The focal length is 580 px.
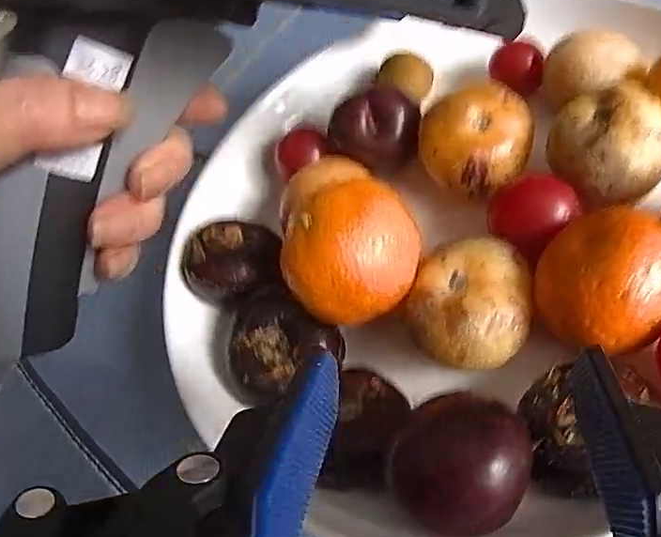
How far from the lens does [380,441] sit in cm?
16.2

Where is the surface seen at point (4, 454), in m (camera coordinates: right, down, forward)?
(-0.190, 0.107, 0.279)

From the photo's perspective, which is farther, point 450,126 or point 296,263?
point 450,126

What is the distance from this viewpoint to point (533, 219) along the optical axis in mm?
177

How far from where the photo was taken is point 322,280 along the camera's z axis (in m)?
0.176

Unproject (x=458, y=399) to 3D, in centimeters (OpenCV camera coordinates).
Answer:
(3.2, 3.4, 14.4)

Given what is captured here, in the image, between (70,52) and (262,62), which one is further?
(262,62)

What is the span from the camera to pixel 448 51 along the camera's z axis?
26.8 cm

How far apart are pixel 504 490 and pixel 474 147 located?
121 millimetres

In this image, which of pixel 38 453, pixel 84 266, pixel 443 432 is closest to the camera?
pixel 443 432

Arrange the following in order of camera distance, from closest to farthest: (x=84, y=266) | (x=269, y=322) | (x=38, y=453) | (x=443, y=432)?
1. (x=443, y=432)
2. (x=84, y=266)
3. (x=269, y=322)
4. (x=38, y=453)

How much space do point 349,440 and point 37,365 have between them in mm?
226

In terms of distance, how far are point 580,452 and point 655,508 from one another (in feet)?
0.245

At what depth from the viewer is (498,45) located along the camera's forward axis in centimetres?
26.0

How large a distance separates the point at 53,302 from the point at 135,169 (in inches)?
1.84

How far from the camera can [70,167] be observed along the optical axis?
0.489 feet

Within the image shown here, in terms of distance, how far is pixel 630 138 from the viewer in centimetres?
16.7

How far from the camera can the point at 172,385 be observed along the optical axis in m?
0.253

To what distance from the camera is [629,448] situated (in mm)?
76

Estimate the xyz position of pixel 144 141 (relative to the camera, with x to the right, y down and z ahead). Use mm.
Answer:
(-55, -35, 160)

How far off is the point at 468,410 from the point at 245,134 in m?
0.178

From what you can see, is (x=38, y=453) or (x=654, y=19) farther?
(x=38, y=453)

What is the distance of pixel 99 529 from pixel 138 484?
0.573ft
